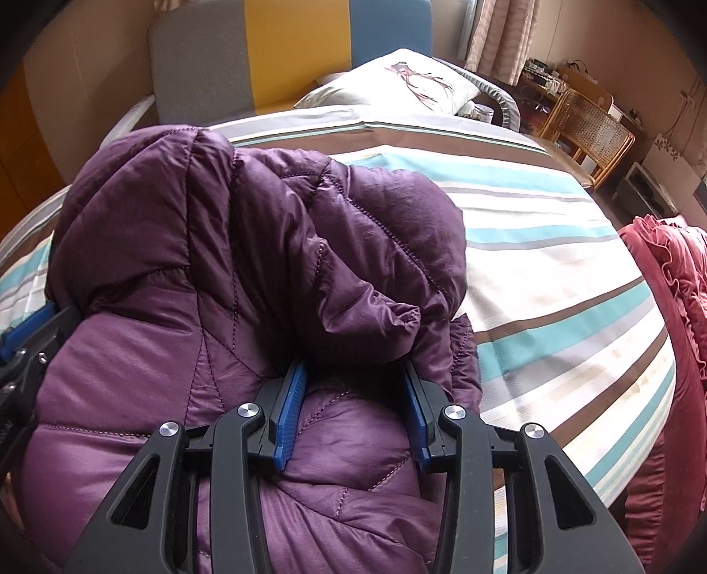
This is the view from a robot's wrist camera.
<question>In this picture, how far from the camera is point (383, 196)?</question>
<answer>about 116 mm</answer>
<question>In this picture, how far from the camera is point (268, 421)?</question>
<answer>about 75 mm</answer>
<question>In this picture, how far from the camera is point (144, 160)?</question>
<answer>about 81 mm</answer>
<question>In this picture, how far from the camera is point (169, 243)?</question>
<answer>about 91 mm</answer>
<question>In this picture, how far from the camera is point (522, 396)?</question>
<answer>about 143 mm</answer>
